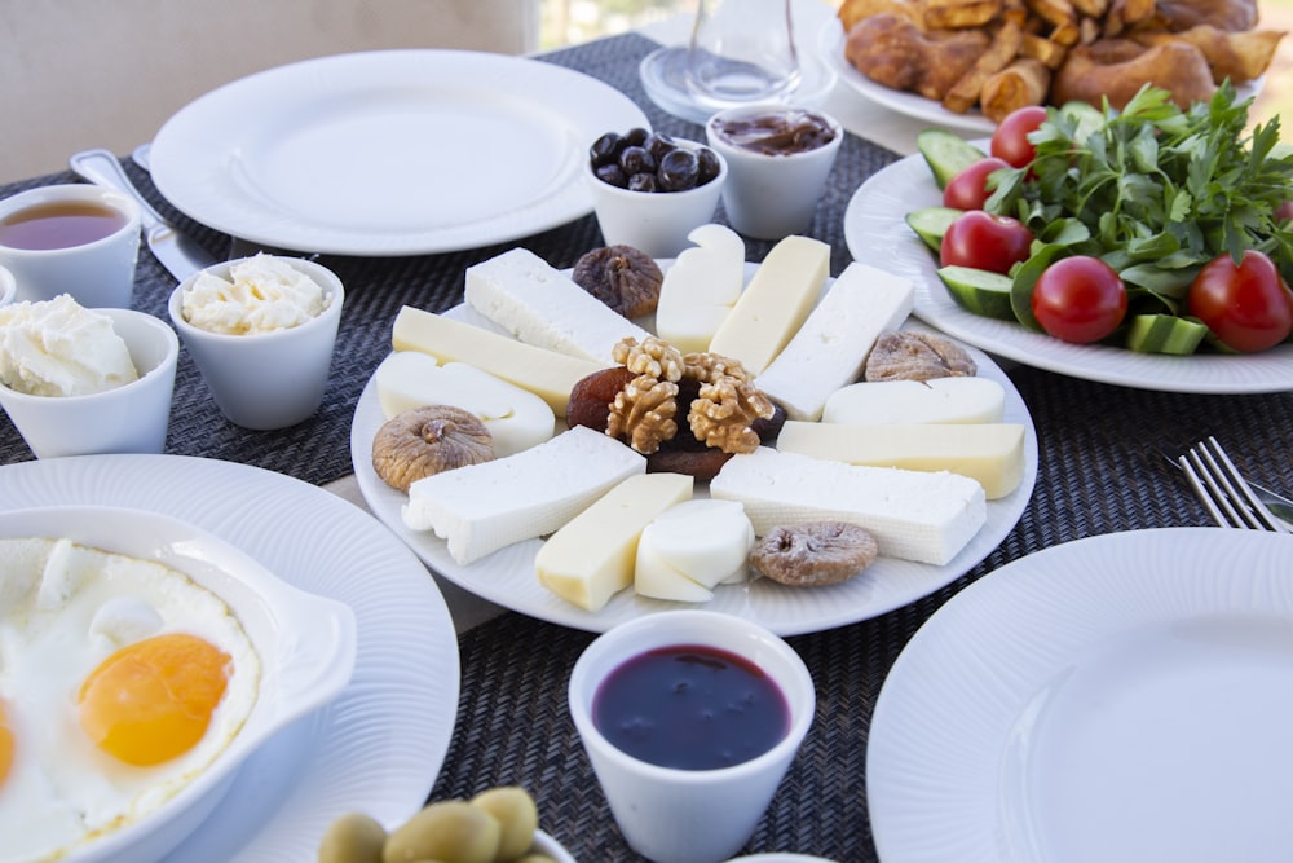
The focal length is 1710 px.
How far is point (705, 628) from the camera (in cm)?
57.9
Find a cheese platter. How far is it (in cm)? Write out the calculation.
Location: (744, 599)
Edge pixels: (361, 491), (1002, 537)
Span in pixels = sqrt((1002 - 361)^2 + (537 - 491)^2) = 643 px
Real span: about 24.1 cm
Distance from the camera = focal length * real span / span in pixels = 1710 * 24.1 / 643 = 64.1 cm
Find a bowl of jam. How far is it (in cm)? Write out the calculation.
Location: (773, 166)
Edge pixels: (768, 238), (777, 105)
Span in pixels = sqrt((777 - 768)^2 + (238 - 105)^2) = 133 px
Real span: about 6.9 cm
Distance from the camera = focal length * real span / span in pixels = 1710 * 6.9 / 133 = 88.7 cm
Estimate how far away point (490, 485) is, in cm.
66.2
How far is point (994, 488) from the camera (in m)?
0.674
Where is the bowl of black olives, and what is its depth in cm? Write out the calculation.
Location: (653, 189)
Edge pixels: (588, 179), (718, 198)
Span in pixels = sqrt((718 - 588)^2 + (198 - 179)^2) = 131 px
Real span: about 6.4 cm
Distance from the camera = focal length * real span / span in pixels = 1710 * 6.4 / 131 = 83.5 cm
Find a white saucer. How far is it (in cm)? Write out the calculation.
Location: (687, 105)
Edge pixels: (643, 84), (834, 84)
Span in pixels = 834 - 643 = 191 px
Real span: about 11.8 cm
Distance from the camera = focal length * real span / span in pixels = 1710 * 11.8 / 191 = 105.6 cm
